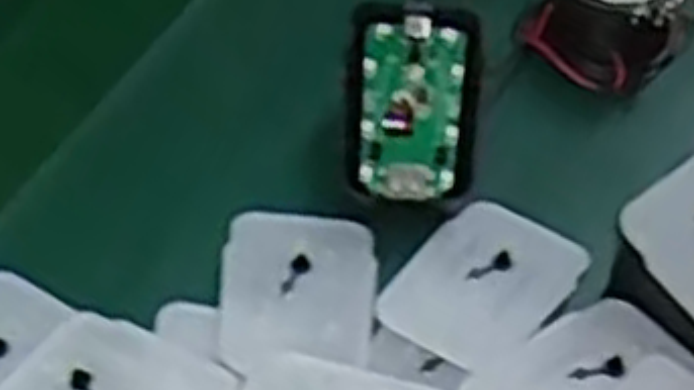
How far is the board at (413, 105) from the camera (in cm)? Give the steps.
Opposite edges: (416, 7), (416, 206)
Real size: about 6.6 cm
Size in pixels = 206 - 7 = 199 px
Focal length: about 1390 px
Depth = focal length * real size / size in pixels = 1390 * 6.6 / 199 = 46.1 cm
